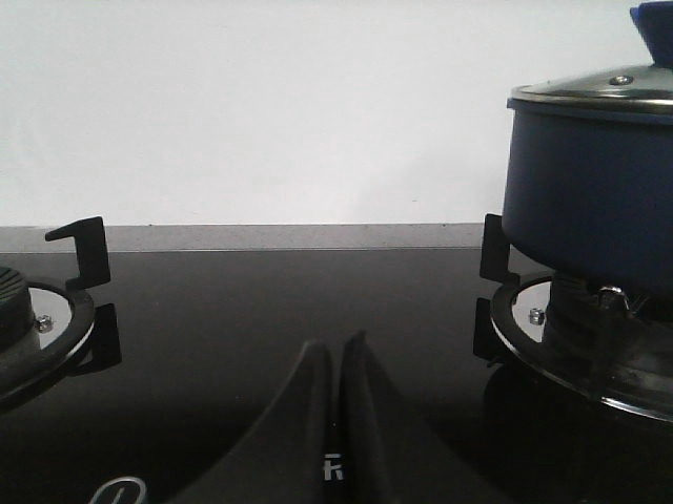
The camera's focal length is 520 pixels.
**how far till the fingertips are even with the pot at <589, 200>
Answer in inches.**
About 5.6 inches

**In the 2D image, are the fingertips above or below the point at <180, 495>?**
Above

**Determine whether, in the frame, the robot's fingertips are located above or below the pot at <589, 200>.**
Below

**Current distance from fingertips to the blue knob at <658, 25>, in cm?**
About 26.3 centimetres

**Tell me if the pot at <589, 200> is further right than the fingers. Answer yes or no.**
Yes

